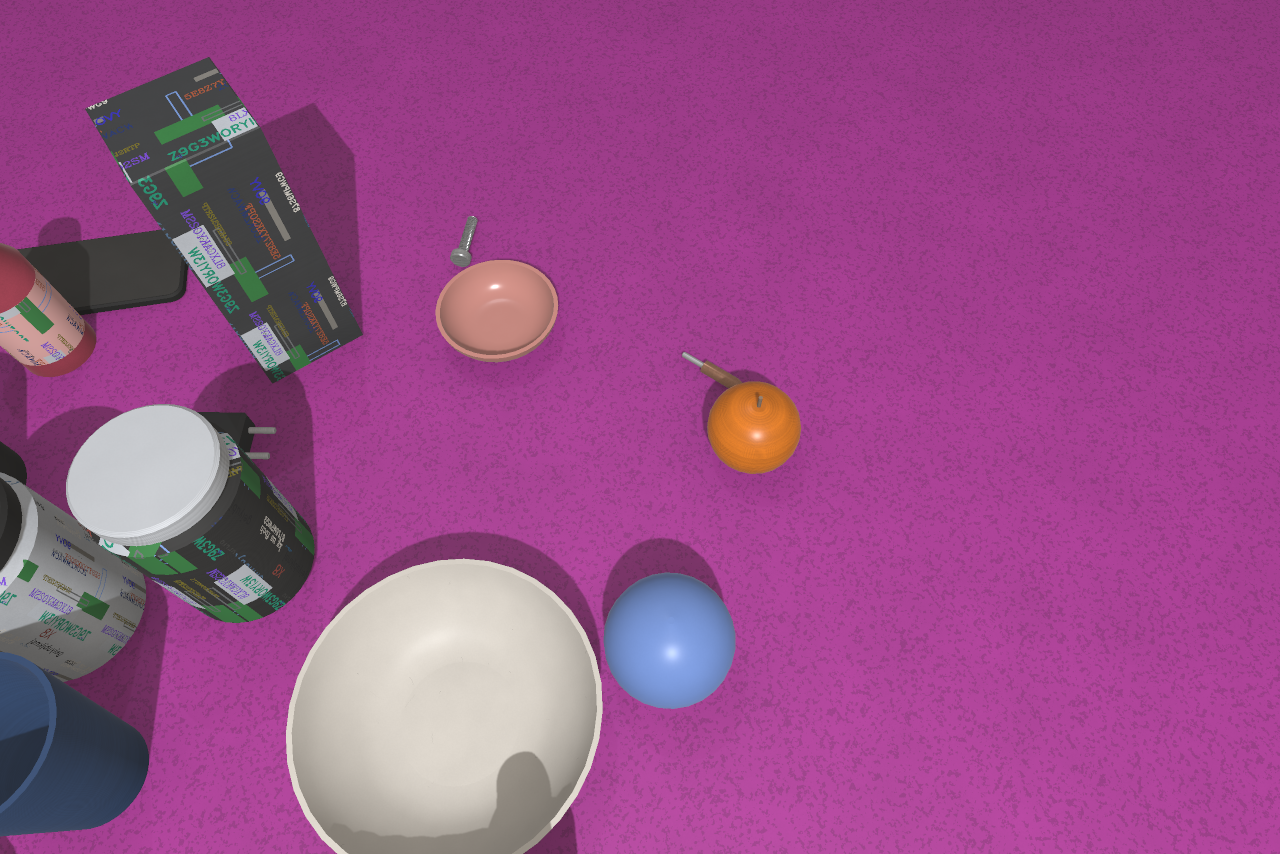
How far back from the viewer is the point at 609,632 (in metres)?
0.465

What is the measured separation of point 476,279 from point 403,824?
36.2 cm

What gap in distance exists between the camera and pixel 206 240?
0.487 metres

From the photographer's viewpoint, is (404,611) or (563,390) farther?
(563,390)

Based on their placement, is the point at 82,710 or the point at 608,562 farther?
the point at 608,562

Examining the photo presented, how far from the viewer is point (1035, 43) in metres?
0.776

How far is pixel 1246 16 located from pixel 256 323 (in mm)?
895

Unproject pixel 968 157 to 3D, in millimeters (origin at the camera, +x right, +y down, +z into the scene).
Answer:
(270, -221, 708)

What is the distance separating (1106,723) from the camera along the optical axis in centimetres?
49.2

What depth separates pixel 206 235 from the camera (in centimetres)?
48.5

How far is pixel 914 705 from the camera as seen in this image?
497mm

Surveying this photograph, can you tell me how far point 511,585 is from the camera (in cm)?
49.7

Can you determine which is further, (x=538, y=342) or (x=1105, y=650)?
(x=538, y=342)

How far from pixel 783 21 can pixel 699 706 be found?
61.8 cm

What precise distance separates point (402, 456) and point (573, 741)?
0.224m

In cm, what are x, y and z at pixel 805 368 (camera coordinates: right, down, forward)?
(11.7, -4.1, 60.9)

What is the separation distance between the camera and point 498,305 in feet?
2.073

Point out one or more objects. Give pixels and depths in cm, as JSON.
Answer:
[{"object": "jar", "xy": [190, 512], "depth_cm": 41.2}, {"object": "box", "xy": [228, 213], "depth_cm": 48.3}]
